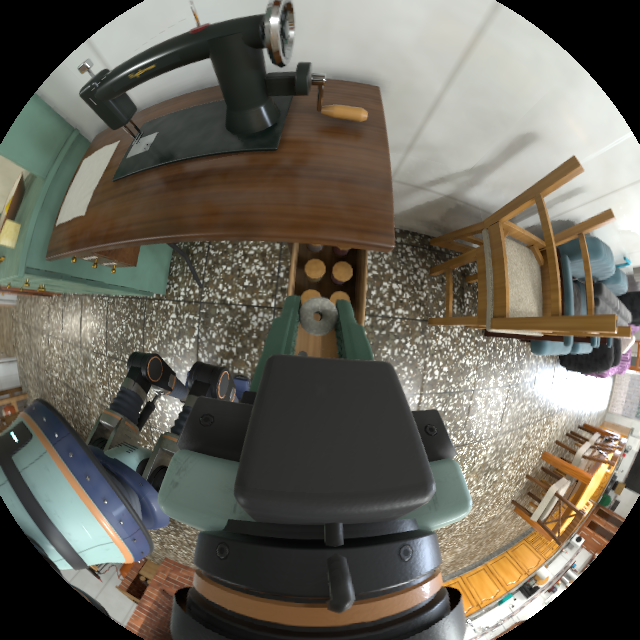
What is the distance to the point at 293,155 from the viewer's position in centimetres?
26.5

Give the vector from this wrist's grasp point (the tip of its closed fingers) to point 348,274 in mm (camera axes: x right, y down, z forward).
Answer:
(45, -60, 160)

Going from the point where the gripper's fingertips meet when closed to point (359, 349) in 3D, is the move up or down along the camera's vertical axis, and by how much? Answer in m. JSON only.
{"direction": "down", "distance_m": 0.025}

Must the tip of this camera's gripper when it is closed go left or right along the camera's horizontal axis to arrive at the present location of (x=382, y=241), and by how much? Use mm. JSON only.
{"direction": "right", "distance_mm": 84}

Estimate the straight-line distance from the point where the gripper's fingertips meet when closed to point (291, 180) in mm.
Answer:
213

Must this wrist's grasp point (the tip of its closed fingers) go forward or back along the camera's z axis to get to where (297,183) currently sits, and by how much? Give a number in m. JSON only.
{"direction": "forward", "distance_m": 0.096}

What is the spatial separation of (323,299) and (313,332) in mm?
22

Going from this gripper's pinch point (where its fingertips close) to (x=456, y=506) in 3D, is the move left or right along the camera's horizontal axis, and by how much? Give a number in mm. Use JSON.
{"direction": "right", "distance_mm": 36}

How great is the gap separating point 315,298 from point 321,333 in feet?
0.076

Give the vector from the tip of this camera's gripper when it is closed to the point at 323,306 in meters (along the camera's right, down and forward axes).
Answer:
(0.004, 0.001, -0.026)

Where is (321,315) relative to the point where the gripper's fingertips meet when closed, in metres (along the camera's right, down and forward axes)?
(0.003, 0.006, -0.006)

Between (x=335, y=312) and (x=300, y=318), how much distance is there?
23mm

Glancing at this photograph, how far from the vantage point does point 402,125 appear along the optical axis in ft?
1.305

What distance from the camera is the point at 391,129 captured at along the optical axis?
1.387 ft

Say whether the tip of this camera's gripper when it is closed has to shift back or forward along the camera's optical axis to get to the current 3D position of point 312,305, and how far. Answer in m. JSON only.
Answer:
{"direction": "back", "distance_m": 0.026}

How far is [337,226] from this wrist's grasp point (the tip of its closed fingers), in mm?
150

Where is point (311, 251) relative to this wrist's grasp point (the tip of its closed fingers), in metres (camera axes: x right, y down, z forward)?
(-0.013, -0.108, 0.198)

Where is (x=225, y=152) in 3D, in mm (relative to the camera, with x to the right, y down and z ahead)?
(-150, -265, 254)

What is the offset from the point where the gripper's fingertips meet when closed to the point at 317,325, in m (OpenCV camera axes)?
(0.000, 0.013, -0.026)

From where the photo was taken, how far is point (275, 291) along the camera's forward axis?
1036 mm
